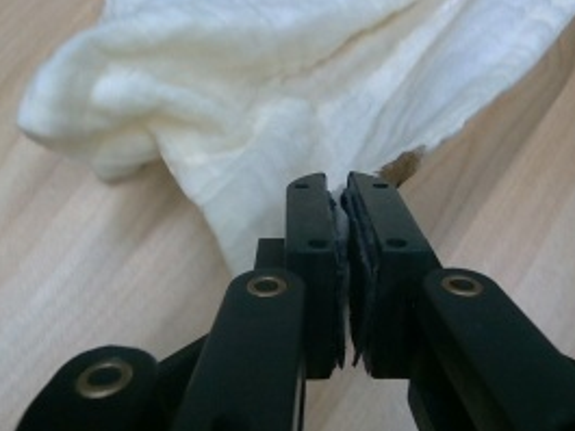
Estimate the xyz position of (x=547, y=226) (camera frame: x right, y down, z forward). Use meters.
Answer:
(0.087, 0.004, 0.154)

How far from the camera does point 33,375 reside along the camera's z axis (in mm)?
132

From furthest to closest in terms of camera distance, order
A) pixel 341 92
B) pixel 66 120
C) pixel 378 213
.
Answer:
1. pixel 341 92
2. pixel 66 120
3. pixel 378 213

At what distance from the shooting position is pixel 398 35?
171 mm

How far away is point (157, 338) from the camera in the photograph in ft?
0.448

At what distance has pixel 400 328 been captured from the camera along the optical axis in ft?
0.268

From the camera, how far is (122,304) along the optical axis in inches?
5.52

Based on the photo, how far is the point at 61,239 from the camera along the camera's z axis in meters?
0.147

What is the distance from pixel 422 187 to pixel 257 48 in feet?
0.230

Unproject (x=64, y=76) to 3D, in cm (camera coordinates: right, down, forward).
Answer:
(-5.2, -3.3, 11.2)

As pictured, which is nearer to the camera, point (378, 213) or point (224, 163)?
point (378, 213)

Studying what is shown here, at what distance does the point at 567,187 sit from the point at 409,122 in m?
0.062

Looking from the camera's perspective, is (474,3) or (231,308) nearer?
(231,308)

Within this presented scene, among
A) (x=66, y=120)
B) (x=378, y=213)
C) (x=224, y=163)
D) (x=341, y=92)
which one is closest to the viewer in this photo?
(x=378, y=213)

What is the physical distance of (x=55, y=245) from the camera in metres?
0.146

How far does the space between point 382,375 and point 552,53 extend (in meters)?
0.162

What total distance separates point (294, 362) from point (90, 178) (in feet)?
0.391

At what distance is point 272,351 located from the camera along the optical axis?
0.202 ft

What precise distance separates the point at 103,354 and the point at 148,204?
0.303 feet

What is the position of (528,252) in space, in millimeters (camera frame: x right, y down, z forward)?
(79, 12, 150)

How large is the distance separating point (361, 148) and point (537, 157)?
0.216 ft

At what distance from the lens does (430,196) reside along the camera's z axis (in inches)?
6.17

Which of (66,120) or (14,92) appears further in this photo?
(14,92)
